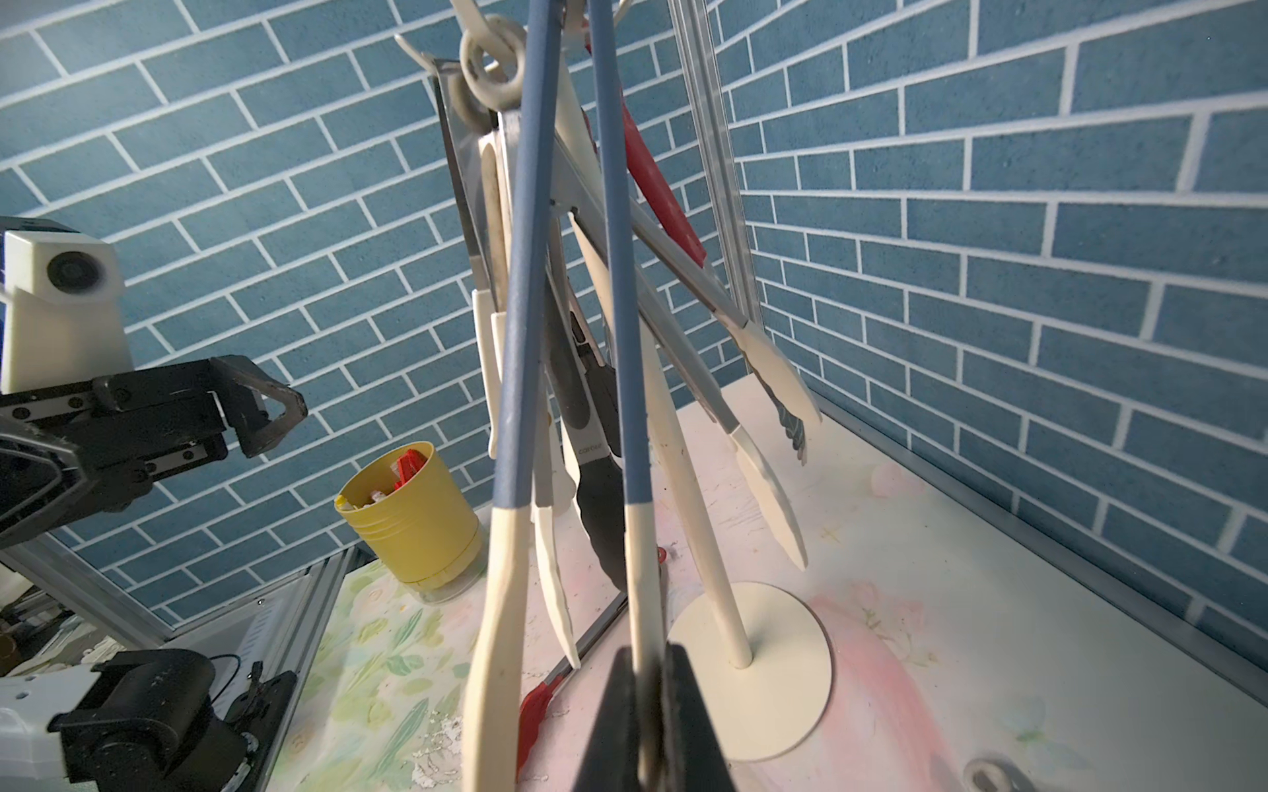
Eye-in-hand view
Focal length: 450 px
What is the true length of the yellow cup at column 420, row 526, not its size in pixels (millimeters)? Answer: 174 millimeters.
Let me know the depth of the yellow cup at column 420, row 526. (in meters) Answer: 0.507 meters.
